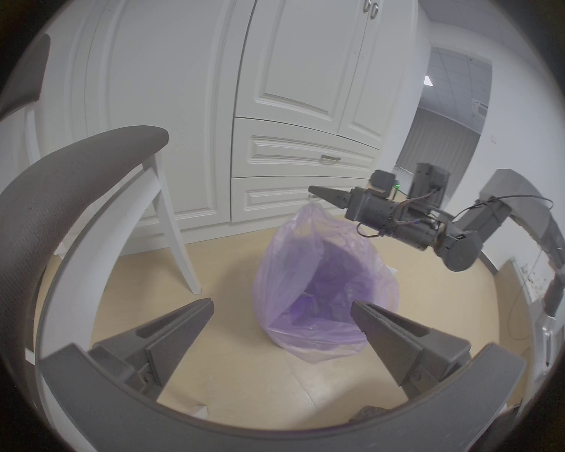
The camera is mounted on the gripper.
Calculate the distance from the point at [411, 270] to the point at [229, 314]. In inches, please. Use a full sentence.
The segment joining the point at [411, 270] and the point at [229, 314] has a length of 35.4 inches.
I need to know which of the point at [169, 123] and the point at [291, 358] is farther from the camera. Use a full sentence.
Between the point at [291, 358] and the point at [169, 123], the one that lies farther from the camera is the point at [291, 358].
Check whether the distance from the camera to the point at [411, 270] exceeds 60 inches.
no
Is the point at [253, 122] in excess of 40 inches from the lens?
no
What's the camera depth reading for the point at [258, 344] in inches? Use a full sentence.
The camera sees the point at [258, 344] at a depth of 13.4 inches.
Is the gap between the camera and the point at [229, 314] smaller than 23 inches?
yes
